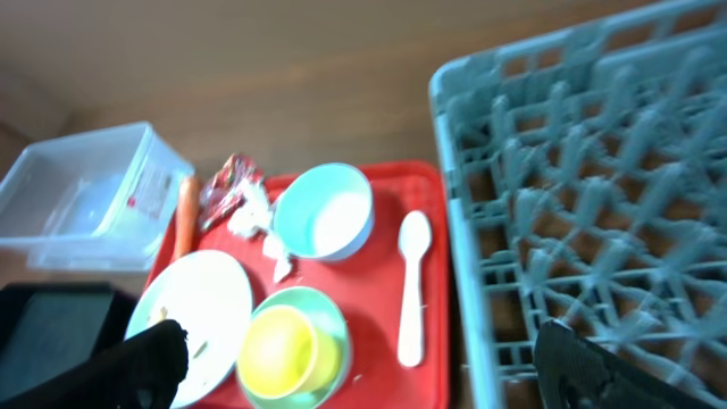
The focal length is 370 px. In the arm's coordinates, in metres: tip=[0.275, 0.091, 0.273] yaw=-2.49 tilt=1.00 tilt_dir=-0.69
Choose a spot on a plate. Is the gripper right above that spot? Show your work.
Plate: pixel (200, 289)
Where the gripper would land: (464, 395)
Offset right in the picture ≈ -0.316 m
Offset up in the picture ≈ 0.124 m
Picture right, in the arm's axes = (cos(yaw), sin(yaw)) = (cos(-2.49), sin(-2.49)) = (-0.795, -0.606)
Picture up, in the arm's axes = (-sin(yaw), cos(yaw)) = (0.606, -0.795)
Move = offset right × picture right + offset up × picture up = -0.316 × (-0.795, -0.606) + 0.124 × (0.606, -0.795) = (0.326, 0.093) m
Goal = tip + move = (0.275, 0.091) + (0.326, 0.093) = (0.601, 0.184) m
Distance to move = √(0.326² + 0.093²) = 0.339 m
Lined up (within 0.02 m)? 0.339 ≥ 0.02, so no
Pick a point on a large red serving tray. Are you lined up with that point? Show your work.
Large red serving tray: pixel (361, 282)
Where the gripper would land: (464, 395)
Offset right in the picture ≈ -0.098 m
Offset up in the picture ≈ 0.114 m
Picture right, in the arm's axes = (cos(yaw), sin(yaw)) = (cos(-2.49), sin(-2.49)) = (-0.795, -0.606)
Picture up, in the arm's axes = (-sin(yaw), cos(yaw)) = (0.606, -0.795)
Move = offset right × picture right + offset up × picture up = -0.098 × (-0.795, -0.606) + 0.114 × (0.606, -0.795) = (0.147, -0.031) m
Goal = tip + move = (0.275, 0.091) + (0.147, -0.031) = (0.422, 0.060) m
Distance to move = √(0.147² + (-0.031)²) = 0.150 m
Lined up (within 0.02 m)? 0.150 ≥ 0.02, so no
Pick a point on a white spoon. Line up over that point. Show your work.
White spoon: pixel (415, 233)
Where the gripper would land: (464, 395)
Offset right in the picture ≈ -0.032 m
Offset up in the picture ≈ 0.159 m
Picture right, in the arm's axes = (cos(yaw), sin(yaw)) = (cos(-2.49), sin(-2.49)) = (-0.795, -0.606)
Picture up, in the arm's axes = (-sin(yaw), cos(yaw)) = (0.606, -0.795)
Move = offset right × picture right + offset up × picture up = -0.032 × (-0.795, -0.606) + 0.159 × (0.606, -0.795) = (0.122, -0.107) m
Goal = tip + move = (0.275, 0.091) + (0.122, -0.107) = (0.397, -0.016) m
Distance to move = √(0.122² + (-0.107)²) = 0.162 m
Lined up to begin with (within 0.02 m)? 0.162 ≥ 0.02, so no
